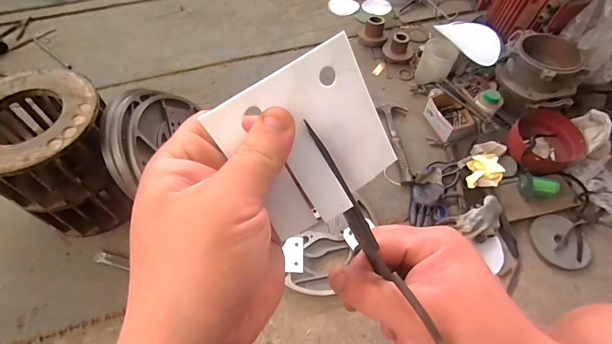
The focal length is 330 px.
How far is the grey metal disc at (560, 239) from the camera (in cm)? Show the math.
Edges: (532, 242), (587, 243)
Physical span ≈ 15.8 cm
Span in pixels = √((587 - 532)² + (243 - 242)²) = 55 px
Depth = focal length × physical span / span in pixels = 330 × 15.8 / 55 = 94.8 cm
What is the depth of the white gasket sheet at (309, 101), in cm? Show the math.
Edges: (223, 153), (360, 70)
Physical span ≈ 9.3 cm
Span in pixels = √((360 - 223)² + (153 - 70)²) = 160 px
Depth = focal length × physical span / span in pixels = 330 × 9.3 / 160 = 19.2 cm
